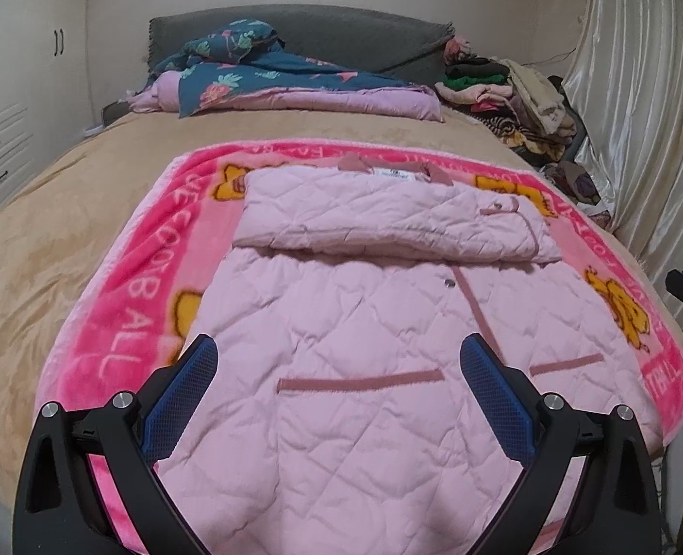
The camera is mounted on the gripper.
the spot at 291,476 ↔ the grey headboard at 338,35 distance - 2159 mm.
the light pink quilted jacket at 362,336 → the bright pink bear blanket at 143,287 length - 263 mm.
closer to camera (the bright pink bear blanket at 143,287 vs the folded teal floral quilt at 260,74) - The bright pink bear blanket.
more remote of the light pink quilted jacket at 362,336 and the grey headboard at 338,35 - The grey headboard.
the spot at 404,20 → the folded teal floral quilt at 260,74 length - 1296 mm.
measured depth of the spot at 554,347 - 275 mm.
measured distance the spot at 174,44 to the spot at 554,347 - 2341 mm.
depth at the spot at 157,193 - 484 mm.
